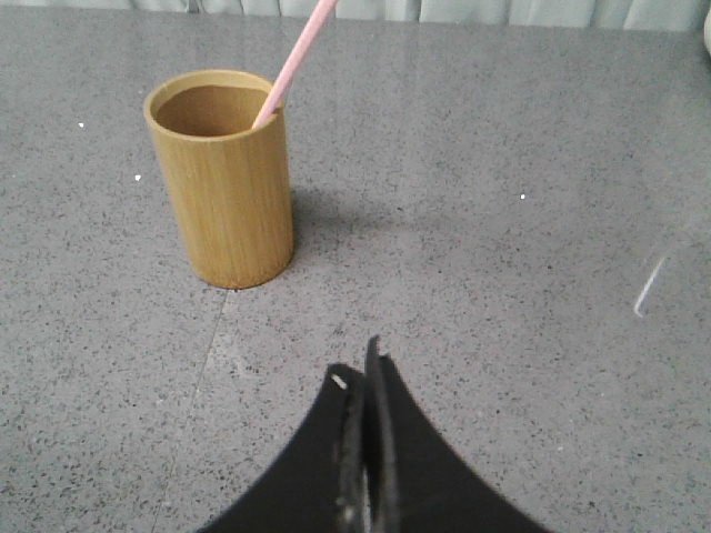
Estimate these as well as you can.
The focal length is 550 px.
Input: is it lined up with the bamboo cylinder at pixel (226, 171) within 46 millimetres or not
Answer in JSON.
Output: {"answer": false}
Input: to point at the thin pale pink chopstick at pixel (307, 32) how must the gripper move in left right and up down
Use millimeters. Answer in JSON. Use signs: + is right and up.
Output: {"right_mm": -28, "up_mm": 78}
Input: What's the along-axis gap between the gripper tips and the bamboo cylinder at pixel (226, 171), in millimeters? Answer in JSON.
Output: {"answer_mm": 220}
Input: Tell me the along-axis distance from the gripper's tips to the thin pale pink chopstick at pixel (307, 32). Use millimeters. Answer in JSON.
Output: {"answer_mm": 209}
